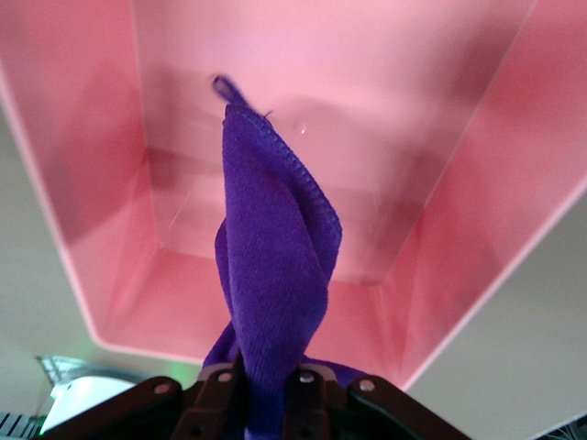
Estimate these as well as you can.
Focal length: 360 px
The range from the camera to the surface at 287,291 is 5.2 in.
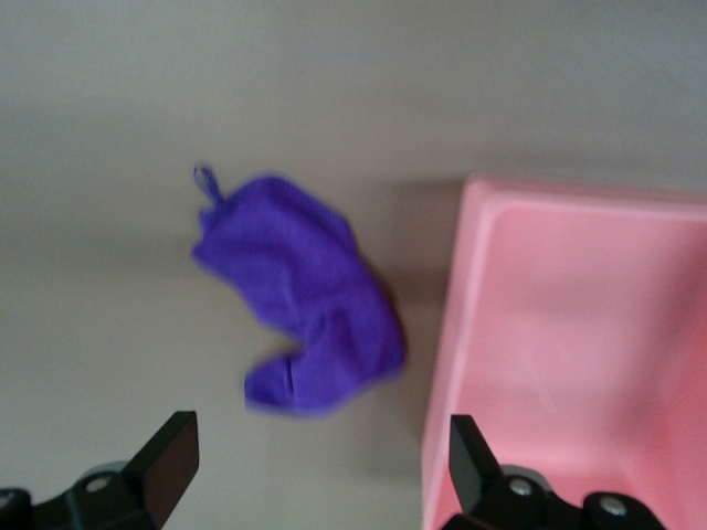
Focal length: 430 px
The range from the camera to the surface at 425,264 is 14.4 in.
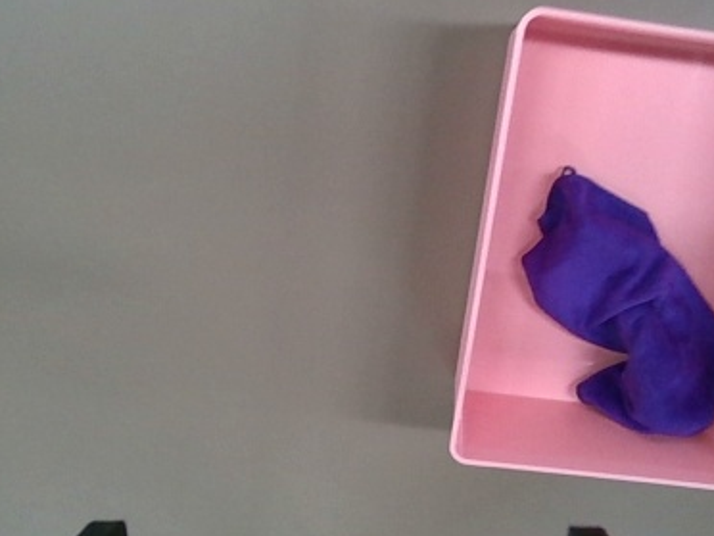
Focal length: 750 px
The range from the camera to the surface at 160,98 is 22.6 in.
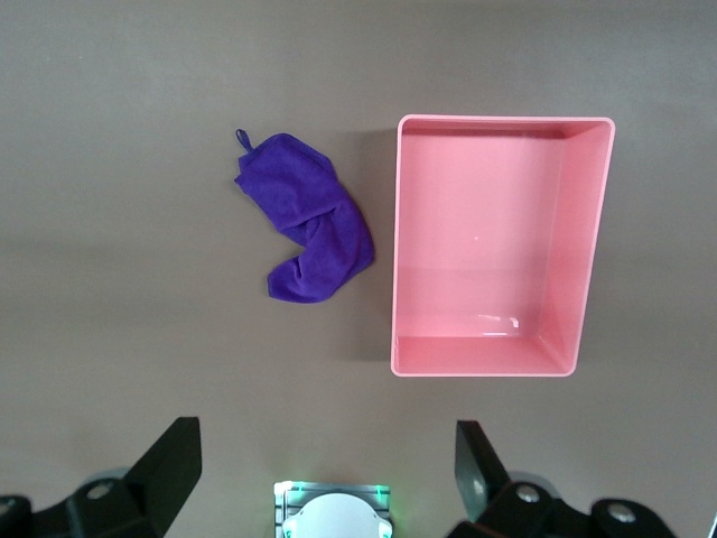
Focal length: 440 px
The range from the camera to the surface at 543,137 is 22.4 in.
